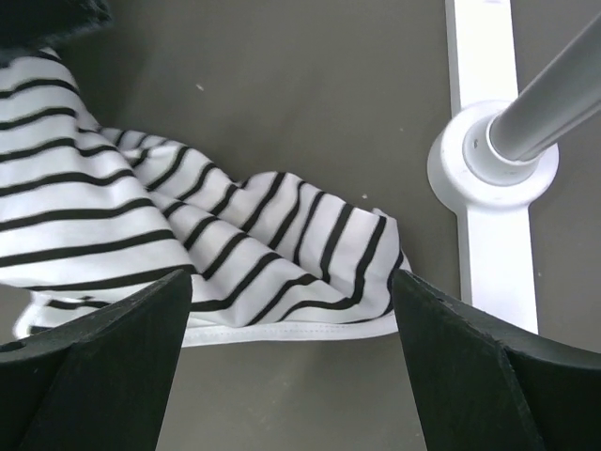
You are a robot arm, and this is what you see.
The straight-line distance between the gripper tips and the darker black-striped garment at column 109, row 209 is 10.3 centimetres.
